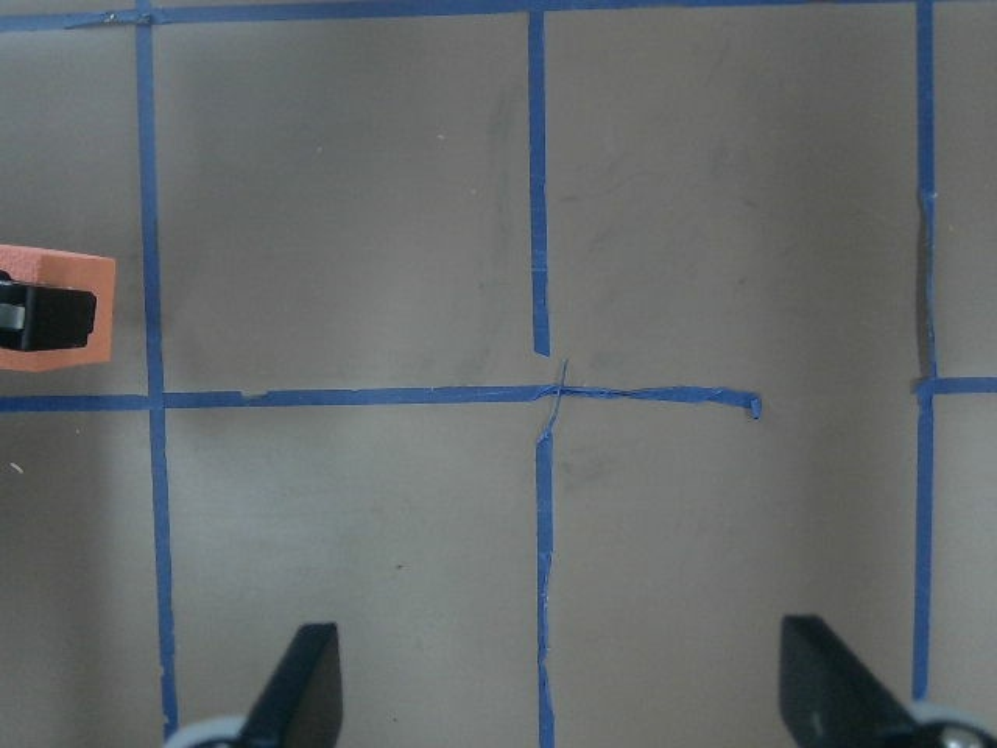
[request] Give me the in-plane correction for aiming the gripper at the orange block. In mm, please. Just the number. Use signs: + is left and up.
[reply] 248, 92
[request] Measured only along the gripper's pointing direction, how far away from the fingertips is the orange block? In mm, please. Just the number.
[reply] 210
